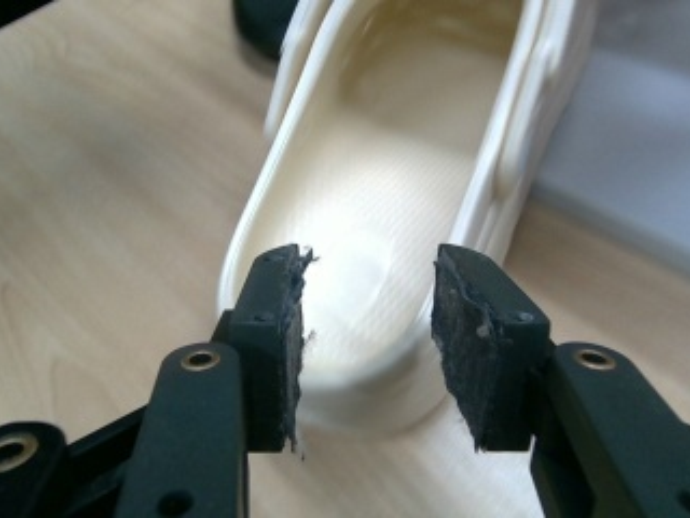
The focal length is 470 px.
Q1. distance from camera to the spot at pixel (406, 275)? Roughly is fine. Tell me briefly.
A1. 19 cm from the camera.

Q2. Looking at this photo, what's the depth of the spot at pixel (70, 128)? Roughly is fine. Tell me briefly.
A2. Depth: 28 cm.

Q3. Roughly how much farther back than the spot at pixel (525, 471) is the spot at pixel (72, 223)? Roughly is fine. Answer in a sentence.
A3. The spot at pixel (72, 223) sits 9 cm further back.

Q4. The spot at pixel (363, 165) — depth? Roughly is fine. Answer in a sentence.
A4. The depth is 21 cm.

